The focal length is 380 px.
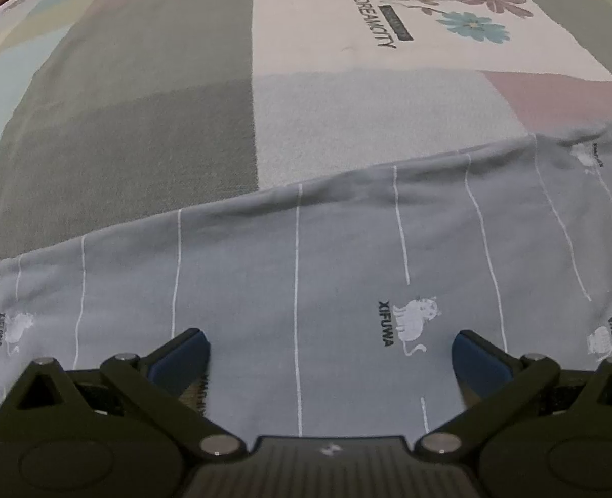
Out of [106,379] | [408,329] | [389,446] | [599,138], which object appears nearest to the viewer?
[389,446]

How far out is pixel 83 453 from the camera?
0.174ft

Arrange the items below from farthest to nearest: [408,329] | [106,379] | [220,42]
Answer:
[220,42]
[408,329]
[106,379]

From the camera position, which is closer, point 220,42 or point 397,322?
point 397,322

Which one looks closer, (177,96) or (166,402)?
(166,402)

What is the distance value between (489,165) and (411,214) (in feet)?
0.20

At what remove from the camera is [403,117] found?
215 millimetres

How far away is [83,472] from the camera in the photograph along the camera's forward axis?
4.8 cm

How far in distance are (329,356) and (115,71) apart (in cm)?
28.7

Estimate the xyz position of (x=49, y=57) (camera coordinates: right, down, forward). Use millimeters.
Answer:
(-291, -211, 311)

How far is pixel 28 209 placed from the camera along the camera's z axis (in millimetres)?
200

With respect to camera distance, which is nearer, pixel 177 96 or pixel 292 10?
pixel 177 96

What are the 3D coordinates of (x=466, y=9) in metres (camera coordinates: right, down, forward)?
(0.161, -0.248, 0.308)

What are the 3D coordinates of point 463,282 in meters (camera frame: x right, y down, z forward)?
(0.069, 0.015, 0.155)

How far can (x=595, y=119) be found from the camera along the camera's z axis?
0.22 metres

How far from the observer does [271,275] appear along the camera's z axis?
162 mm

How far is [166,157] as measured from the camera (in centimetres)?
20.8

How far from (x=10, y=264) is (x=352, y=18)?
0.32m

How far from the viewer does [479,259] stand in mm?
160

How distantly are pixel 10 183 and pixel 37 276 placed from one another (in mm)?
105

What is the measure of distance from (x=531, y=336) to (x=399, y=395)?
0.07 metres

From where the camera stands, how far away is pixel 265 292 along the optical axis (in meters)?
0.16

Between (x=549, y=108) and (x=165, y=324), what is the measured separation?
28.4 cm
